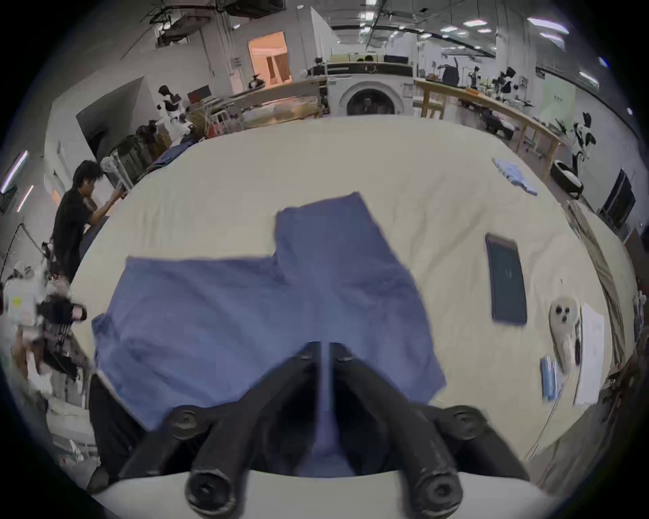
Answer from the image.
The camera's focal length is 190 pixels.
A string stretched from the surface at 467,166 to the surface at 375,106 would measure 1050 mm.
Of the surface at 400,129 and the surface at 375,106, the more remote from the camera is the surface at 375,106.
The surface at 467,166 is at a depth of 407 mm.
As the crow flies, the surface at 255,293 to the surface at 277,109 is 2017 mm.
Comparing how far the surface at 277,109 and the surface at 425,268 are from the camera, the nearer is the surface at 425,268.
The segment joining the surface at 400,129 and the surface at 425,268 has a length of 613 mm.
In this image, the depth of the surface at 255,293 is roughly 255 mm.
